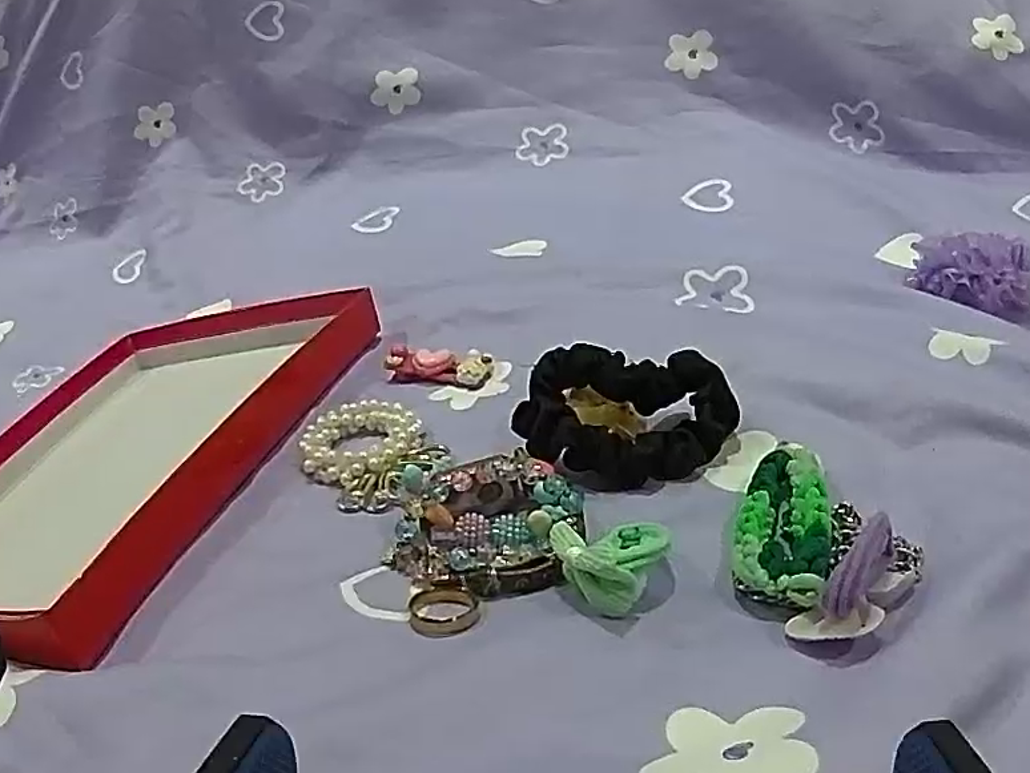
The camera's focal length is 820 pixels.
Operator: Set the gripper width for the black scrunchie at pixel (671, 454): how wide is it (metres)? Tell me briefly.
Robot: Around 0.051 meters, I'd say.
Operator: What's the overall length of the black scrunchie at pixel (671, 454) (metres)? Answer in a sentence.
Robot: It measures roughly 0.090 meters.
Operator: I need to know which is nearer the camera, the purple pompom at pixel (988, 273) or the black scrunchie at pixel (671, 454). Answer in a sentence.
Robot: The closer one is the black scrunchie.
